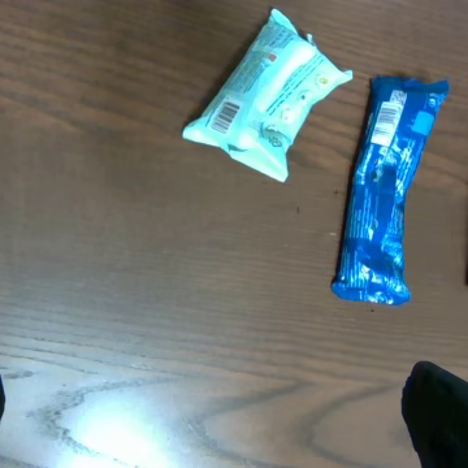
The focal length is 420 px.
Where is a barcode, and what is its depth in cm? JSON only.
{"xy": [225, 117], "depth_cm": 31.0}
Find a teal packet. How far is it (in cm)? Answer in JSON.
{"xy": [285, 77], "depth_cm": 31.6}
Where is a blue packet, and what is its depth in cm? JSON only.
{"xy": [407, 99], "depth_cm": 34.2}
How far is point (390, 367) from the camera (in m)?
0.372
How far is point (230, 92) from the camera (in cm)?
31.5
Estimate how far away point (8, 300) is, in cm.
30.6
